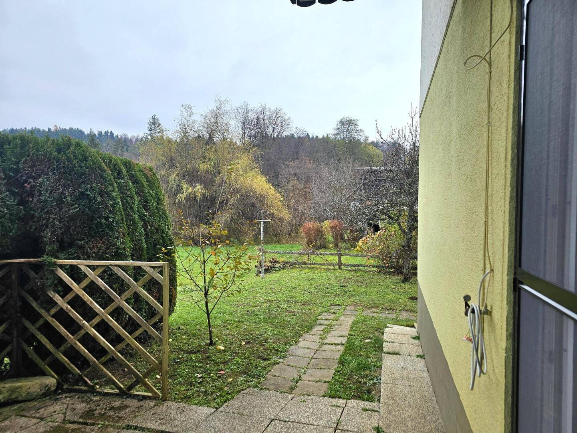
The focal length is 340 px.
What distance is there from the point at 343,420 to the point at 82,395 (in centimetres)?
224

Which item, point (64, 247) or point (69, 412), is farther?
point (64, 247)

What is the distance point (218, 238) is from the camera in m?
4.93

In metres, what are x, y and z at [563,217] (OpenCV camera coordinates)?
(0.62, 0.00, 0.77)

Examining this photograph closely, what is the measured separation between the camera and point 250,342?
4465mm

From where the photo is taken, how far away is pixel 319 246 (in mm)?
15375

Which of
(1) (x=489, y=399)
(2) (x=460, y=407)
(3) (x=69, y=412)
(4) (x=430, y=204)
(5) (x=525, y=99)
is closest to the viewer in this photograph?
(5) (x=525, y=99)

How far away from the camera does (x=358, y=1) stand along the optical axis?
10.4 ft

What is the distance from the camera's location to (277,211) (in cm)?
1862

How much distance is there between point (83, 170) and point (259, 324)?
329 centimetres

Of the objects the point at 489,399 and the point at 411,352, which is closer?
the point at 489,399

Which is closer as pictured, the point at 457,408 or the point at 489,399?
the point at 489,399

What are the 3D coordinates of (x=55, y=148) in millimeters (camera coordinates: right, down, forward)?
(-2340, -681, 3438)

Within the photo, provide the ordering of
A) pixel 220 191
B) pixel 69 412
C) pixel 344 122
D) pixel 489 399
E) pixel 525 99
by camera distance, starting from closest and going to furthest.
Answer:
1. pixel 525 99
2. pixel 489 399
3. pixel 69 412
4. pixel 220 191
5. pixel 344 122

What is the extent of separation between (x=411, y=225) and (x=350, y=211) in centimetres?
191

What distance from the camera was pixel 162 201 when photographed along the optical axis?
489 cm

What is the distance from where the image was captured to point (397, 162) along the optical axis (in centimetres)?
938

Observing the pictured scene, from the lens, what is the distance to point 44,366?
313cm

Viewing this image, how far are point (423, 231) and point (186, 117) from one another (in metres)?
16.5

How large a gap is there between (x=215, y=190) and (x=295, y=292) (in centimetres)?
1080

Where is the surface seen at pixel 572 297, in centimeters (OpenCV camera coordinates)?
(60, 17, 72)

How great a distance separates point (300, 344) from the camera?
4.38 meters

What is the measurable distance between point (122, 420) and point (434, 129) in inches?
134
